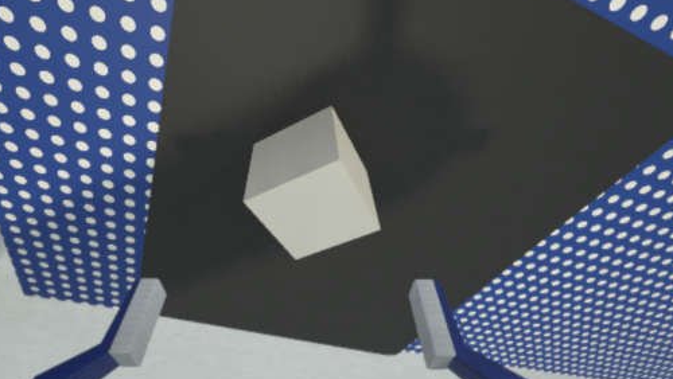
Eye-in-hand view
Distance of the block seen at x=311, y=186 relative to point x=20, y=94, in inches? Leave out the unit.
6.6

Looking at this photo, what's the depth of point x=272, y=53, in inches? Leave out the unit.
6.8

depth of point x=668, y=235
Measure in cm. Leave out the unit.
29.7

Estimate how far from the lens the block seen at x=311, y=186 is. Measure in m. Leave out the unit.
0.164

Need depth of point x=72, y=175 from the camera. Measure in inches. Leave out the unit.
8.3

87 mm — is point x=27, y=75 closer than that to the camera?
No.

